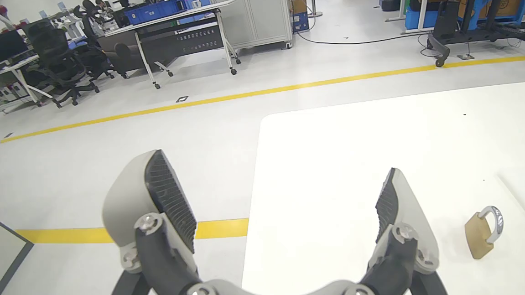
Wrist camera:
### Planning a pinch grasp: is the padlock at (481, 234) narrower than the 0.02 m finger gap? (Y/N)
N

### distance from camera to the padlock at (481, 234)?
23.2 cm

